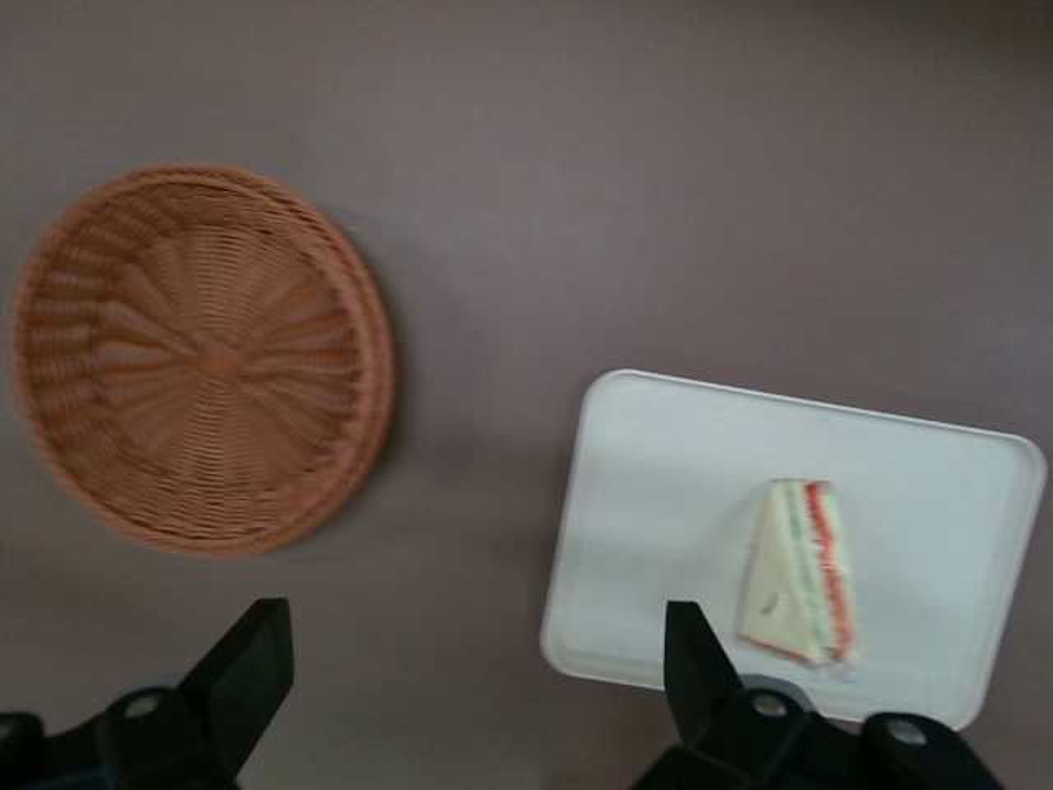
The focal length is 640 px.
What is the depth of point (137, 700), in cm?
10.4
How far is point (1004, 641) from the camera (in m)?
0.540
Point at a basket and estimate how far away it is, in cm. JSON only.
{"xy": [203, 354], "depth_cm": 51.1}
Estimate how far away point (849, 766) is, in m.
0.097
